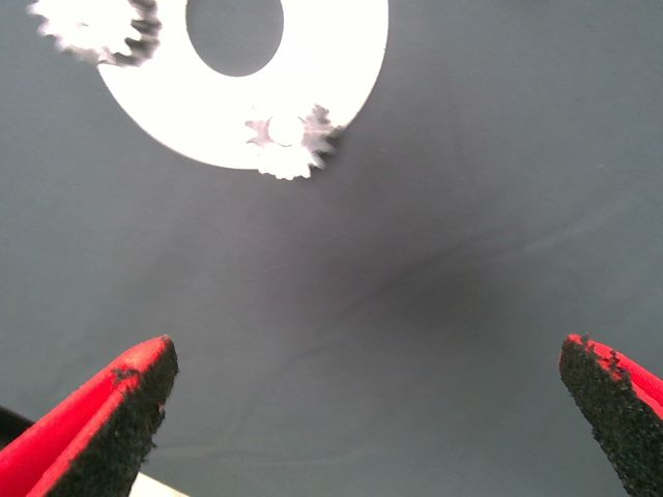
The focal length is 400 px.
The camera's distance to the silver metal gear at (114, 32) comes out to 15.9 cm.
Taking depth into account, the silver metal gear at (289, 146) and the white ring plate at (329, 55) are 4.7 cm apart.
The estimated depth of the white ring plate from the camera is 18.5 cm.
